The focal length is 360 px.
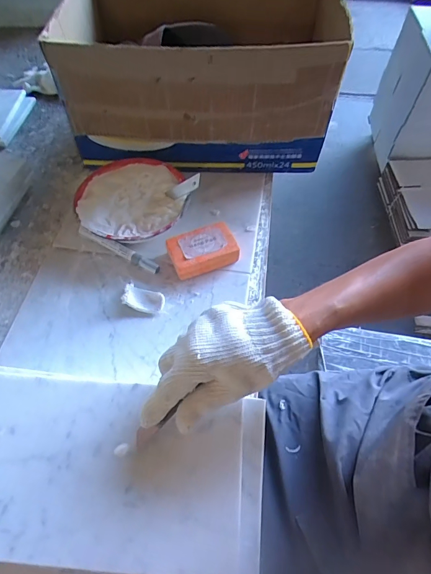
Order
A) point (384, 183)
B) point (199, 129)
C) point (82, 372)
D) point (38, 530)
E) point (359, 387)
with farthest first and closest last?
point (384, 183) → point (199, 129) → point (359, 387) → point (82, 372) → point (38, 530)

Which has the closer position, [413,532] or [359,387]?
[413,532]

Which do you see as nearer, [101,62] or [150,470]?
[150,470]

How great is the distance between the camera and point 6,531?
0.293 m

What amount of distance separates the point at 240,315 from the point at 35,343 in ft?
0.971

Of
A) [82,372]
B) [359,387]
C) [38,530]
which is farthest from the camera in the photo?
[359,387]

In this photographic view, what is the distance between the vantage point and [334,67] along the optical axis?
1.565 feet

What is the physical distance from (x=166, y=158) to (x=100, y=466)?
0.480 meters

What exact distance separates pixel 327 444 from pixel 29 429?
331 mm

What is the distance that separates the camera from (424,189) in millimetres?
1449

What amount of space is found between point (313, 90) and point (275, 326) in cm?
38.3

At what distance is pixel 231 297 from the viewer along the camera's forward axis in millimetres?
497

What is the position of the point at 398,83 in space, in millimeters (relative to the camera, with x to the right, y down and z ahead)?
(774, -860, 1535)

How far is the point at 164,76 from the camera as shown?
493 millimetres

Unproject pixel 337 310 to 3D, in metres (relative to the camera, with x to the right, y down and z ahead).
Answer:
(0.105, 0.021, 0.308)

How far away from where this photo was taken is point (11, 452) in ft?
1.072

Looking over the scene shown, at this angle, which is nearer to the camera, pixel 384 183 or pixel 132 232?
pixel 132 232

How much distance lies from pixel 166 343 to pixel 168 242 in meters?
0.146

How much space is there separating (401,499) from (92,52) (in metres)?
0.630

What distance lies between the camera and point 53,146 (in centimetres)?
68.9

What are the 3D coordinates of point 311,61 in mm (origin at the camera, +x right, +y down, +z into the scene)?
(127, -301, 483)

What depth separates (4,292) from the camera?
51.5 centimetres

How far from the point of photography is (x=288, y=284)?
1.589 metres
